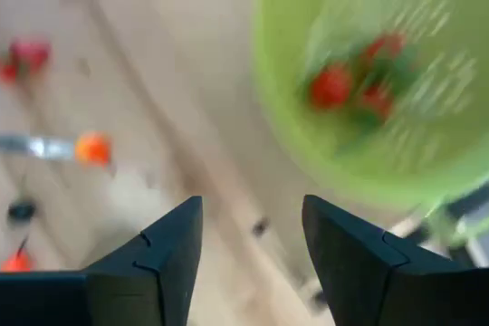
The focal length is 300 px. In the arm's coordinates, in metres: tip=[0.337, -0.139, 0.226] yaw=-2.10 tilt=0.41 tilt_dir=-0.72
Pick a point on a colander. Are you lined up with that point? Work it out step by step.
Colander: pixel (396, 101)
Going straight down, the gripper lands at: (223, 186)
Error right in the image: about 0.105 m
Error up in the image: about 0.062 m
Image right, in the arm's axes = (cos(yaw), sin(yaw)) = (cos(-2.10), sin(-2.10)) = (-0.505, -0.863)
Image up, in the arm's axes = (-sin(yaw), cos(yaw)) = (0.863, -0.505)
Move = error right * image right + error up * image up = 0.105 * (-0.505, -0.863) + 0.062 * (0.863, -0.505) = (0.000, -0.122) m
New position = tip + move = (0.337, -0.139) + (0.000, -0.122) = (0.337, -0.261) m
Length of the move = sqrt(0.000^2 + (-0.122)^2) = 0.122 m
Lined up (within 0.02 m)? 0.122 >= 0.02, so no
